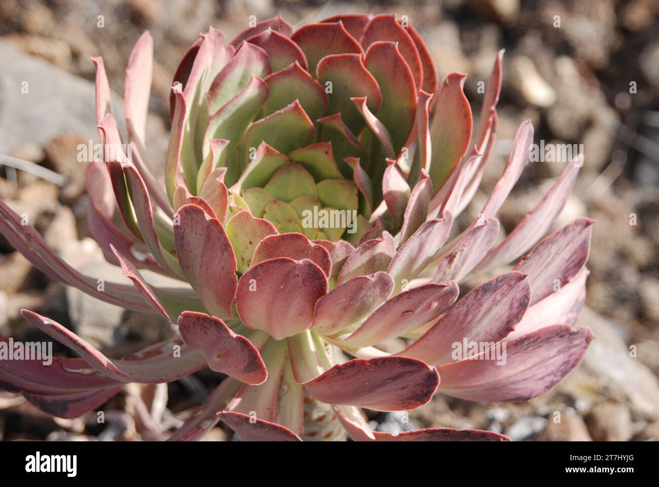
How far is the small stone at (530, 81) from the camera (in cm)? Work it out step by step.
Opposite edges: (512, 59), (549, 106)
Physical size ~ 2.7 cm
Size in the image = sqrt((549 - 512)**2 + (106 - 59)**2) = 60 px
Focal length ~ 1820 px
Distance = focal length * physical size / size in the image = 1820 * 2.7 / 60 = 81.9 cm
